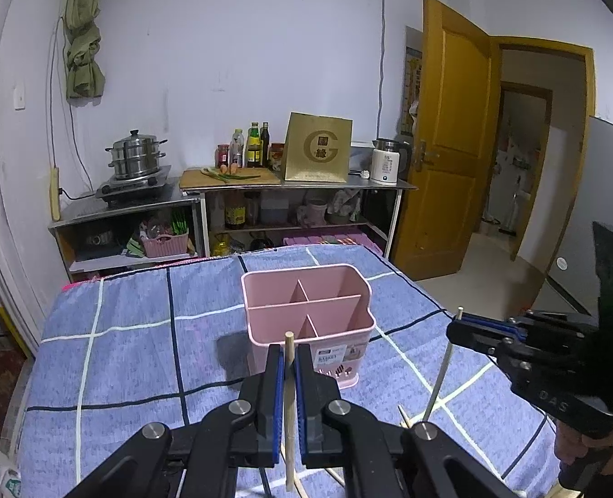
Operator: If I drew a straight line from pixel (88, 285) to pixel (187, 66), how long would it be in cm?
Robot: 131.1 centimetres
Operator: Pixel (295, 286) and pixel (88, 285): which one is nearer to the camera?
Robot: pixel (295, 286)
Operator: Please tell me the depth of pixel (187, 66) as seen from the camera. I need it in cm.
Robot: 118.4 centimetres
